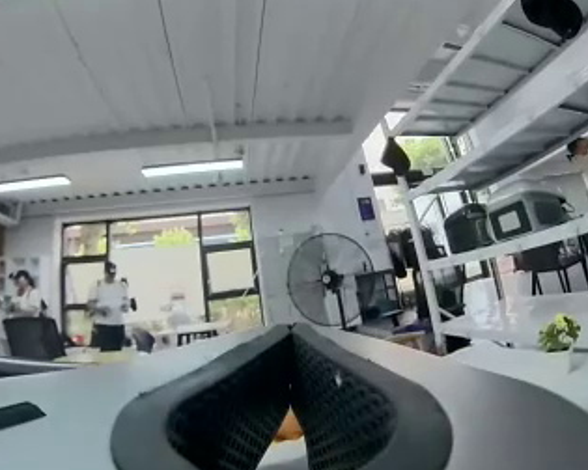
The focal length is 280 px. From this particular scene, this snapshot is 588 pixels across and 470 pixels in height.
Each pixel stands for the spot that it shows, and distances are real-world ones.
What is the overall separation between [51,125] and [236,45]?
87.06 inches

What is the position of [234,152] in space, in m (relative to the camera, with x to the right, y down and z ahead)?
(-0.810, -1.111, 3.630)

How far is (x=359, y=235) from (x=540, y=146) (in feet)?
13.070

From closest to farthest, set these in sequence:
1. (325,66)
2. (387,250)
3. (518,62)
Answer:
(518,62) → (325,66) → (387,250)

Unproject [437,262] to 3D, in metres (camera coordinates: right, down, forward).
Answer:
(0.764, 0.159, 1.430)

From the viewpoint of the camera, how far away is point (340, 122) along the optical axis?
3227 millimetres

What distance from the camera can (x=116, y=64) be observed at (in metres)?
1.787

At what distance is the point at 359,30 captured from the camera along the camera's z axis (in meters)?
1.906

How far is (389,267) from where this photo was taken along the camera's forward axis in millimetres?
5068

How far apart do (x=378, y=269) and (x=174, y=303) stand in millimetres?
3549

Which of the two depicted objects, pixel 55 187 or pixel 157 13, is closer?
pixel 157 13

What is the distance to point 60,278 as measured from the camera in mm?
4120

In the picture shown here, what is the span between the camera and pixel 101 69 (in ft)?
5.902

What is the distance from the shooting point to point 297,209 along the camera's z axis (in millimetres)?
5001

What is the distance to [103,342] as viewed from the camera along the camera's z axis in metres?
2.860

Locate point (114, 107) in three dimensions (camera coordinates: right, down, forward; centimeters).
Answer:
(-176.9, -120.4, 228.2)

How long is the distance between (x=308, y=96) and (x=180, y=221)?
10.618 feet

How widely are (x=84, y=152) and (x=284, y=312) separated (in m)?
3.567

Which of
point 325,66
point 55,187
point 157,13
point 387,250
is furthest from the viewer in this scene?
point 387,250

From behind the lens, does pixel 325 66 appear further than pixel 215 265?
No

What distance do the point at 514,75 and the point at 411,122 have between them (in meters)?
0.654

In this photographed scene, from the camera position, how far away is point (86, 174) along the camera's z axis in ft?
11.540

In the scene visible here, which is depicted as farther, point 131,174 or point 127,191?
point 127,191
